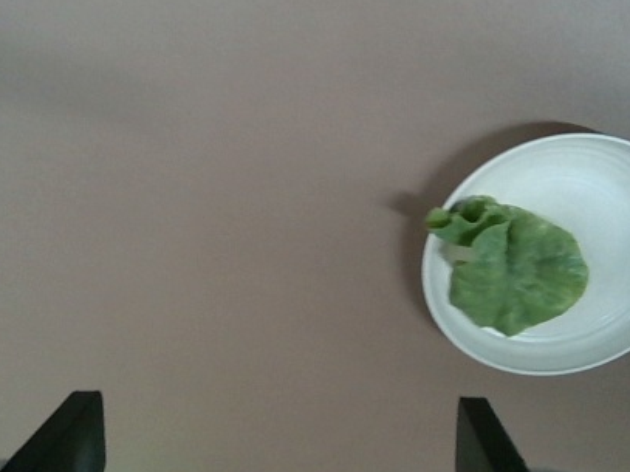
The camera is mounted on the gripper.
* **the green lettuce at (519,268) range from camera (cm):** 45.1
* **the green lettuce at (519,268) breadth (cm):** 9.5
